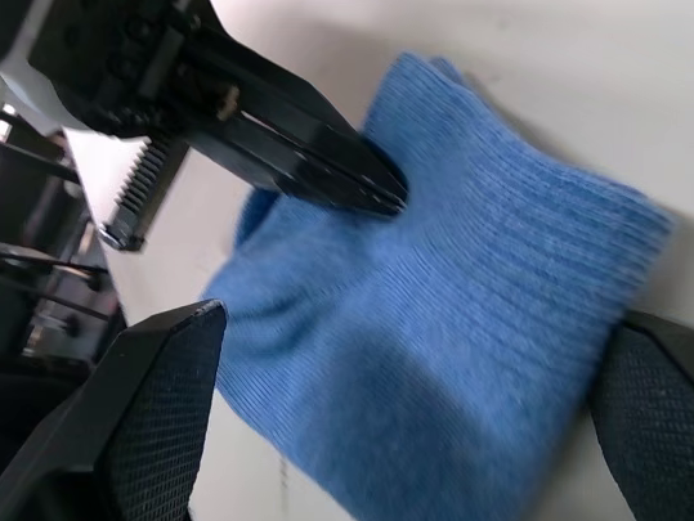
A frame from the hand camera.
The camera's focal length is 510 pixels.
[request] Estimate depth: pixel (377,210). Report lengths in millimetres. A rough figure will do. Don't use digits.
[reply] One hundred twenty-eight millimetres.
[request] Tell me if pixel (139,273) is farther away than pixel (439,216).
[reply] Yes.
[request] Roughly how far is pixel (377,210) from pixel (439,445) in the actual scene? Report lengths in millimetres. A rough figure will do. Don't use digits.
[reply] Sixty millimetres.
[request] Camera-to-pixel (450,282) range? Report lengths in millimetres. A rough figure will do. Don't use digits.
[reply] One hundred four millimetres.
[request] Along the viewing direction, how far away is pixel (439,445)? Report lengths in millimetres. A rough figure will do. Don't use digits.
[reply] Ninety-four millimetres.
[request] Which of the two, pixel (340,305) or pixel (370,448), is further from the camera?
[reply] Pixel (340,305).
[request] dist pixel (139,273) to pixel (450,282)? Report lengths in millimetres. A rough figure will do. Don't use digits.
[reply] Two hundred one millimetres.
